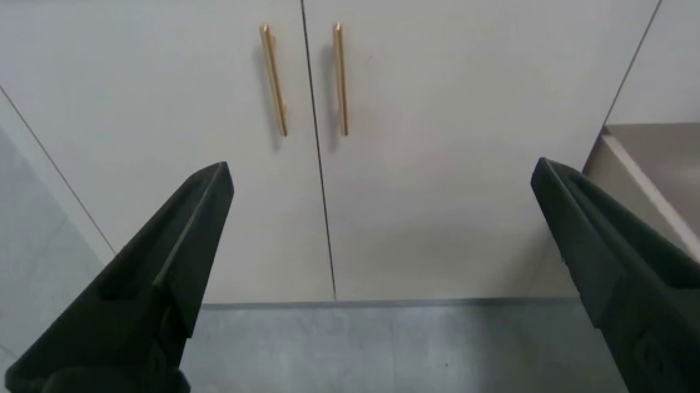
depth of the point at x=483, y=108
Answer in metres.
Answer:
Approx. 0.546 metres
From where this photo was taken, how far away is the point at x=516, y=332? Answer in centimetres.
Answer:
Approx. 93.8 centimetres
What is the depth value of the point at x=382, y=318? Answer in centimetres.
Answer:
Approx. 98.7 centimetres
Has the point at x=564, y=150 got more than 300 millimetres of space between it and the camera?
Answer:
Yep
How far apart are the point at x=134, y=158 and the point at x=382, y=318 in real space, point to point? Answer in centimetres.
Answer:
Approx. 66.3 centimetres
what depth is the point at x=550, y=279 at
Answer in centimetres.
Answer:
Approx. 84.4 centimetres
